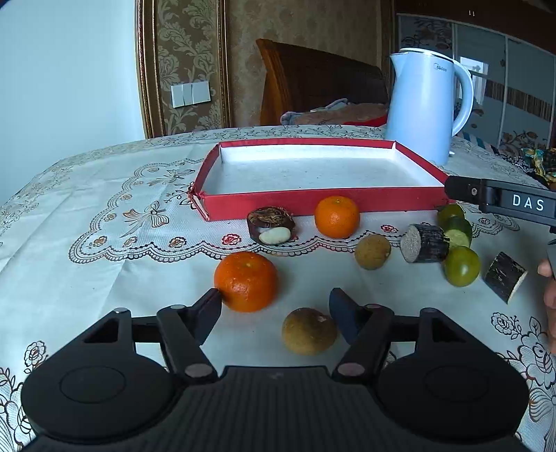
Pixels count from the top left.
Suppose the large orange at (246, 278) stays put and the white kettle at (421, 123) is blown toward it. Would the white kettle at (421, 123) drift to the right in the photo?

No

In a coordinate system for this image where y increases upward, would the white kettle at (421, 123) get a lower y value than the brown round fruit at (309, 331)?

No

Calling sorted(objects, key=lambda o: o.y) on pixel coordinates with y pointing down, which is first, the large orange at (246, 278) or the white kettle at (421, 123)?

The white kettle

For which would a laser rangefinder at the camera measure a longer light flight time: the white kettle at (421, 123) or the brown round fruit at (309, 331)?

The white kettle

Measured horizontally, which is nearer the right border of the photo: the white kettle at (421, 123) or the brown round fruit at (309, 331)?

The white kettle

